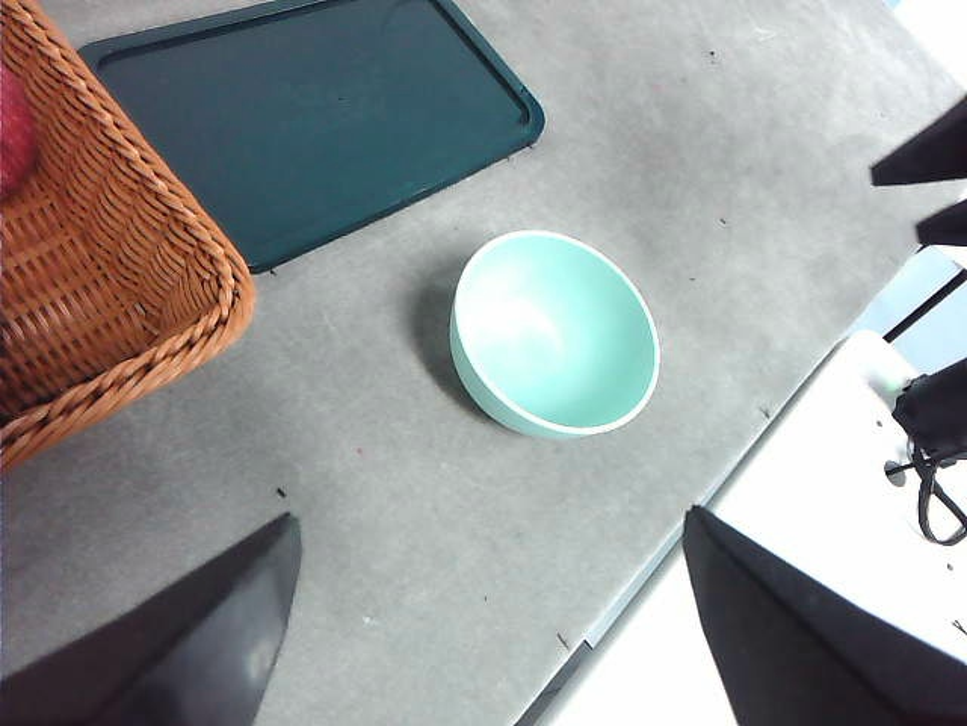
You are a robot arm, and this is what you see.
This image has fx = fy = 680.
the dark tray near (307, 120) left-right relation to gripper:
left
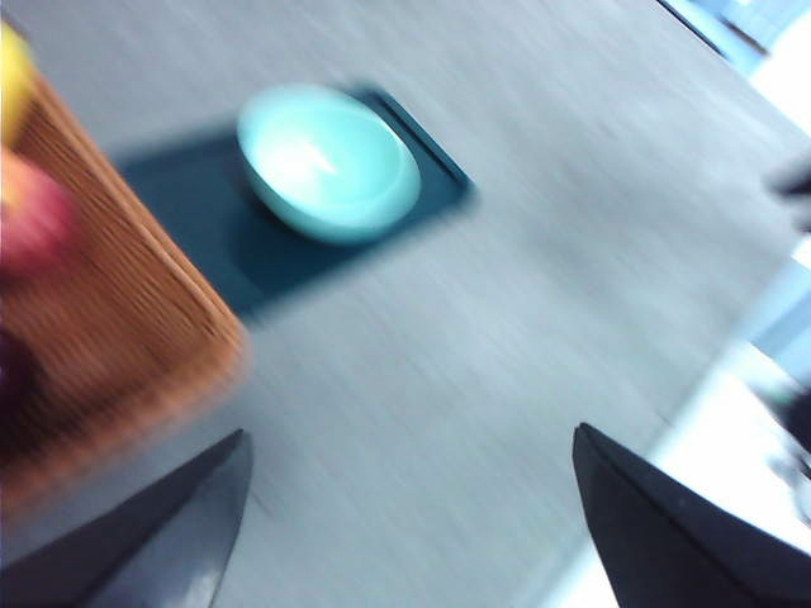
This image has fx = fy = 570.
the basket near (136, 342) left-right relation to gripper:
left
